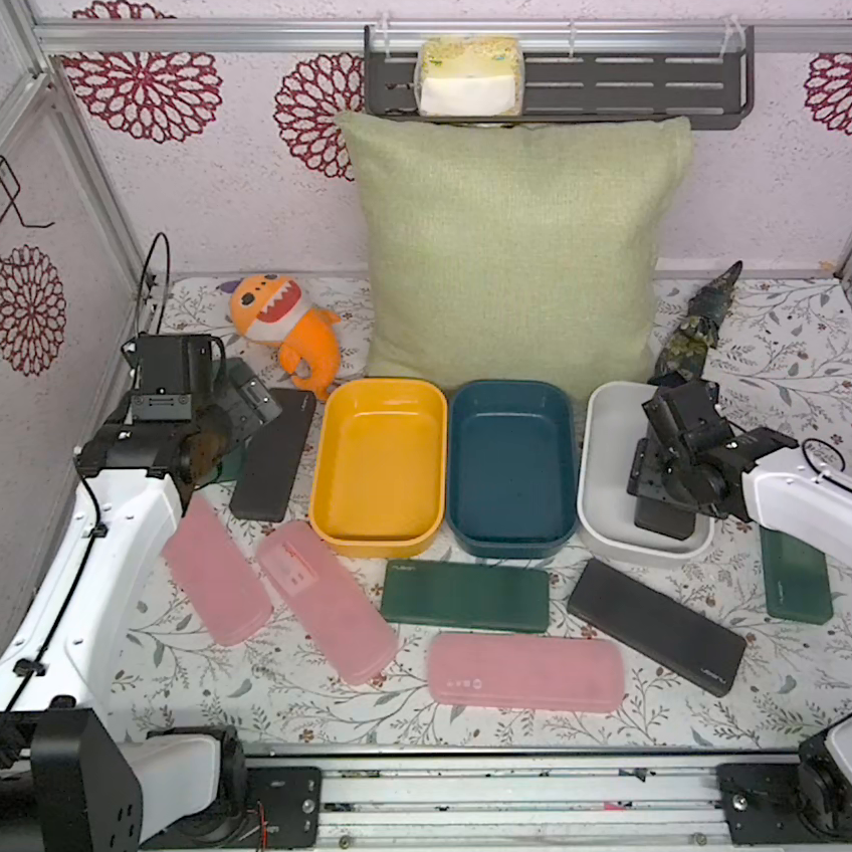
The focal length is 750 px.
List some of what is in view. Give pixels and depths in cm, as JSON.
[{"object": "dark green pencil case front", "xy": [499, 596], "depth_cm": 89.5}, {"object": "tissue pack on shelf", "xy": [457, 77], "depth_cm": 92.2}]
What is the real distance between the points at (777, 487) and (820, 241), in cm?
77.8
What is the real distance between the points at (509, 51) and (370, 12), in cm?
18.3
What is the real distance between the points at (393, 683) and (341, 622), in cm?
9.3
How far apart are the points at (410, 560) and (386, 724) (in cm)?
18.7
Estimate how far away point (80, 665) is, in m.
0.431
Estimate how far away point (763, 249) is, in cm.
126.1
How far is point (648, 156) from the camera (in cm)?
87.3
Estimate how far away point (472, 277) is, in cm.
92.9
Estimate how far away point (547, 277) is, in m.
0.923
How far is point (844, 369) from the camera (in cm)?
112.6
